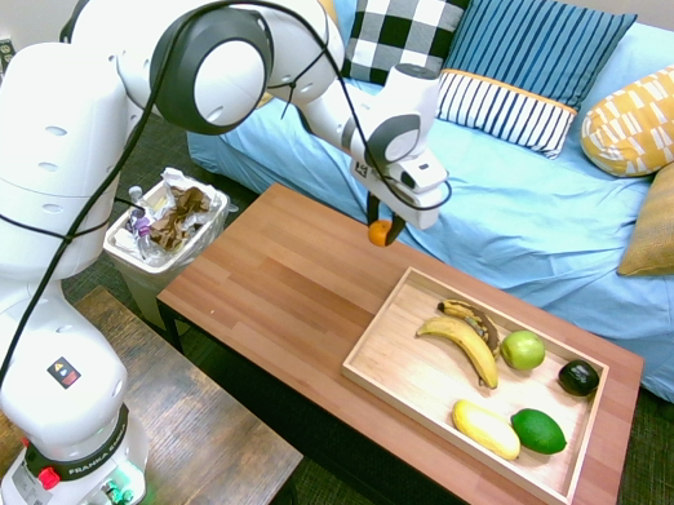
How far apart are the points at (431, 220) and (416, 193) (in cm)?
6.6
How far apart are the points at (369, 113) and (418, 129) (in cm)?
8.3
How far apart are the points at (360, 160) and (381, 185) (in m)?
0.171
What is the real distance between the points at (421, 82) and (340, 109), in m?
0.125
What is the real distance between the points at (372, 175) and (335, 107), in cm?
20.7
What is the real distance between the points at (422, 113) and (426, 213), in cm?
17.3
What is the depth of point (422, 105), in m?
0.788
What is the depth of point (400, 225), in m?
0.973
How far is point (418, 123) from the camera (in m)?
0.780
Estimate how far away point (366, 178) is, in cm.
98.0
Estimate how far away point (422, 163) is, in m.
0.862
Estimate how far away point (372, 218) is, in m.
1.022
